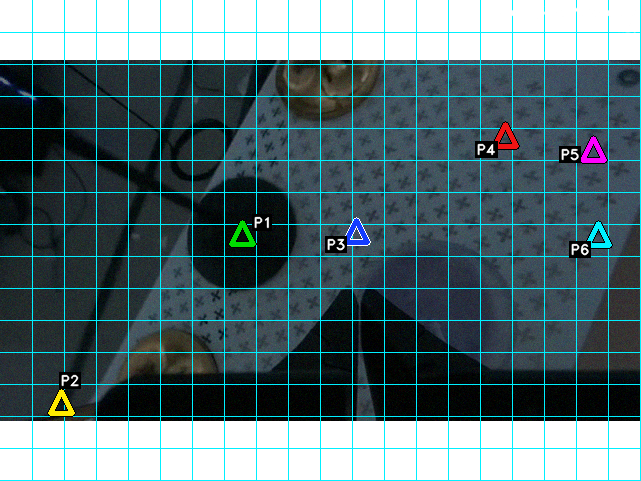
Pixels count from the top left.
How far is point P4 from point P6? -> 6.3 cm.
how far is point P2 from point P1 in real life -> 173.0 cm.
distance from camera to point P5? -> 15.2 cm.
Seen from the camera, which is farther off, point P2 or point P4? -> Point P2.
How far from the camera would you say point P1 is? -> 17.3 cm.
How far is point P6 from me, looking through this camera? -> 14.3 cm.
